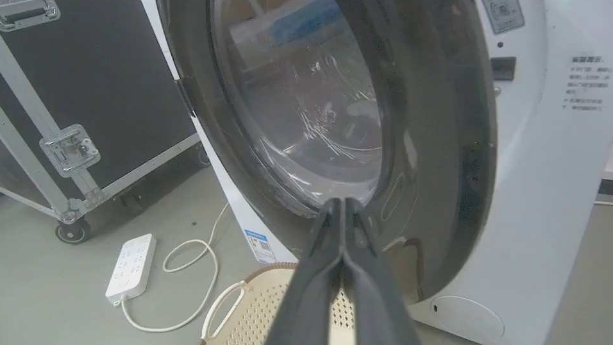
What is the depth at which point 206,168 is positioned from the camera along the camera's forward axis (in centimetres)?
143.9

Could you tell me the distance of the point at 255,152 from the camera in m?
0.518

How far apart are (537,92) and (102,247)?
125.3 cm

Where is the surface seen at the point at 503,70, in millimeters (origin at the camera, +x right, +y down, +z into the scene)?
(185, -97, 286)

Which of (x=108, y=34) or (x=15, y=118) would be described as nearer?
(x=15, y=118)

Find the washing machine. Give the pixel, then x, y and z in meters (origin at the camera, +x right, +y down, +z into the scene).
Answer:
(541,217), at (0.255, 0.049, 0.316)

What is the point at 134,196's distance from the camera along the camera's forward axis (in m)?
1.198

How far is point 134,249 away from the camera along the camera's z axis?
3.227ft

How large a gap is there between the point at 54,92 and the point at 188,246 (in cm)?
56.7

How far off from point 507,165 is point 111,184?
114.2 centimetres

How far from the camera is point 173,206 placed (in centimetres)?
122.2

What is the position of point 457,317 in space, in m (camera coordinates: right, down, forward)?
(0.246, 0.238, 0.482)

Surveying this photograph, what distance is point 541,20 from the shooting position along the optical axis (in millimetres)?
245

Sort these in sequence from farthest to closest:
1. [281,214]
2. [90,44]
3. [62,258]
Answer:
[62,258], [90,44], [281,214]

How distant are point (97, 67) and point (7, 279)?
2.509 ft

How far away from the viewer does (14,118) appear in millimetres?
854

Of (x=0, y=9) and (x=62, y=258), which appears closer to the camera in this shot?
(x=0, y=9)

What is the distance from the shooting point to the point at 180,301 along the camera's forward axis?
0.784 meters
